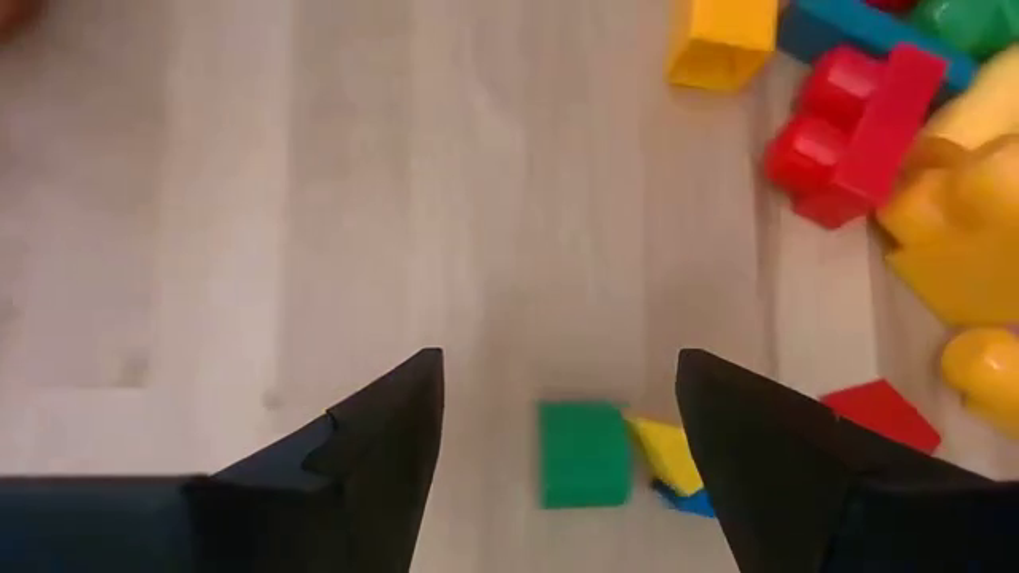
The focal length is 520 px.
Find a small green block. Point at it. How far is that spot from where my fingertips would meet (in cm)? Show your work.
Where the fingertips would meet: at (561, 382), depth ≈ 11.0 cm
Small green block: at (581, 427), depth ≈ 18.3 cm
Ahead = object depth − fingertip depth = 18.3 − 11.0 = 7.3 cm
Right of the fingertips ≈ 1.4 cm
Down from the fingertips ≈ 2.9 cm
Total distance = √(ahead² + right² + down²) = √(7.3² + 1.4² + 2.9²) = 8.0 cm
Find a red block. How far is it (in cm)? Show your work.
Position in the image: (868, 405)
Edges: (846, 390), (937, 433)
Size in pixels = √((937 − 846)² + (433 − 390)²) = 101 px
Real size ≈ 3.8 cm
Distance from the camera = focal length × real size / size in pixels = 520 × 3.8 / 101 = 19.6 cm
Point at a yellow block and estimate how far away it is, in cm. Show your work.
Position in the image: (663, 438)
Edges: (653, 422), (690, 494)
Size in pixels = √((690 − 653)² + (494 − 422)²) = 81 px
Real size ≈ 2.7 cm
Distance from the camera = focal length × real size / size in pixels = 520 × 2.7 / 81 = 17.3 cm
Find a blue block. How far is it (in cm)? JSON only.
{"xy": [822, 24], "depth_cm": 19.8}
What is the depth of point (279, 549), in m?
0.04
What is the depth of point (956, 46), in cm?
19.7
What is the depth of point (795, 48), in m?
0.21
